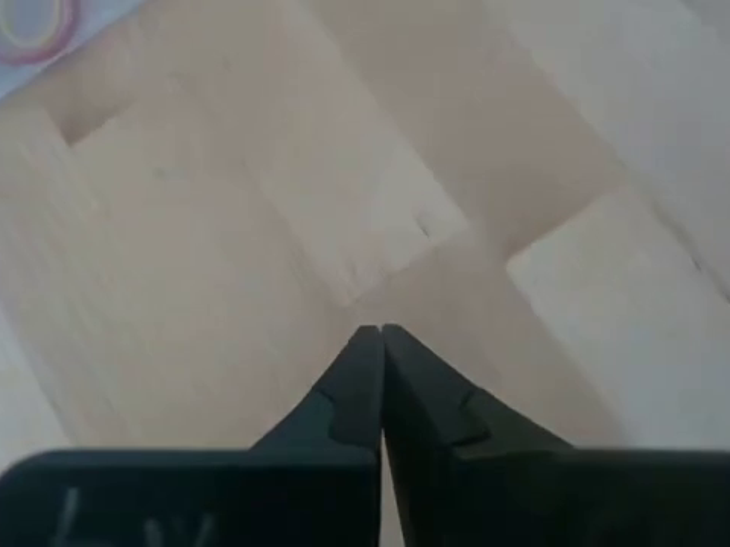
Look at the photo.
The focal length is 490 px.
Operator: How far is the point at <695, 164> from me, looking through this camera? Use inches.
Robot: Maybe 5.8in.
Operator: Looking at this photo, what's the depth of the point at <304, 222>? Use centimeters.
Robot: The depth is 15.4cm.
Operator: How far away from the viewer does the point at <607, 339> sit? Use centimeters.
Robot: Around 14.2cm.
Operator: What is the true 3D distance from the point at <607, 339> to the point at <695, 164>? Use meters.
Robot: Close to 0.057m.
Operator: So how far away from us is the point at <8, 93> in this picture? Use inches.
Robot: Somewhere near 6.6in.
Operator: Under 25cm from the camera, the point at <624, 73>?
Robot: yep
